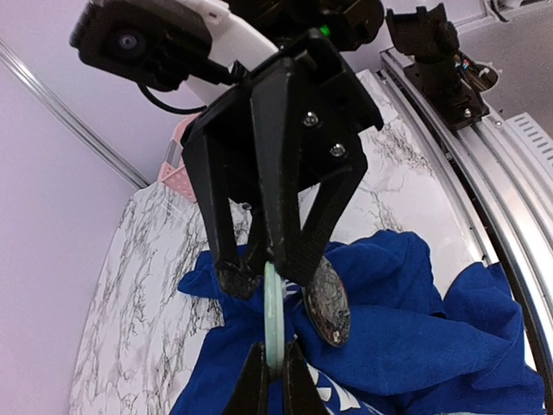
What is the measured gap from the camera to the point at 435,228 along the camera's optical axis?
0.880 feet

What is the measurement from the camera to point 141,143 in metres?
0.739

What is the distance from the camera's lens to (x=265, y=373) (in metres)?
0.074

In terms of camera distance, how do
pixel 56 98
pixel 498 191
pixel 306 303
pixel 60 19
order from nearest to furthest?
pixel 306 303
pixel 498 191
pixel 60 19
pixel 56 98

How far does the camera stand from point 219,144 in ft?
0.455

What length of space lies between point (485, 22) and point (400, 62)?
234 millimetres

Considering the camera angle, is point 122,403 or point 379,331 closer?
point 379,331

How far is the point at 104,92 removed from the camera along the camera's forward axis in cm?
62.0

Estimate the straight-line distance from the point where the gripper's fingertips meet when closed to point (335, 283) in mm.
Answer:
51

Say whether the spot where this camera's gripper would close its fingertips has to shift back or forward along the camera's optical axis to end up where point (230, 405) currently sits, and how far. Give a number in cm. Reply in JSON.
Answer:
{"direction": "back", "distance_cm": 3.4}

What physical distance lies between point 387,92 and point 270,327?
467 millimetres

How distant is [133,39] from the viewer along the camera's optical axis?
3.58 inches

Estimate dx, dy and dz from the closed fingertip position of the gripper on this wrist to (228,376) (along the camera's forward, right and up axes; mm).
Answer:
(192, -51, -139)

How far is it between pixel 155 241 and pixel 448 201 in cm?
50.5

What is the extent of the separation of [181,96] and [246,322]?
540mm

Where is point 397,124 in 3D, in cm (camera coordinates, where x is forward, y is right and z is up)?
(38.2, 17.3, 11.0)

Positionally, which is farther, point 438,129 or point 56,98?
point 56,98

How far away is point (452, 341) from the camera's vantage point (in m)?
0.135

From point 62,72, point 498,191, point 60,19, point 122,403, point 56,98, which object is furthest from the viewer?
point 56,98

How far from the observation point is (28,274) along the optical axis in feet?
1.480

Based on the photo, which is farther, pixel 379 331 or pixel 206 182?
pixel 379 331

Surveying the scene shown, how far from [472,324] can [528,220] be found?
0.448 feet

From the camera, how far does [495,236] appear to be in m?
0.248

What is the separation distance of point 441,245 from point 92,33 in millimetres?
305

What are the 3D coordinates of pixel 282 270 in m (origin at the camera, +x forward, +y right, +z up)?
(0.091, 0.003, -0.021)

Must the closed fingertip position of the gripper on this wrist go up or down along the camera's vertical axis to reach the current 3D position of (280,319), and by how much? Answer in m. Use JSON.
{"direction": "up", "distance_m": 0.017}

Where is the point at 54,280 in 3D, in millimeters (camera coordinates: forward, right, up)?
(501, -477, -167)
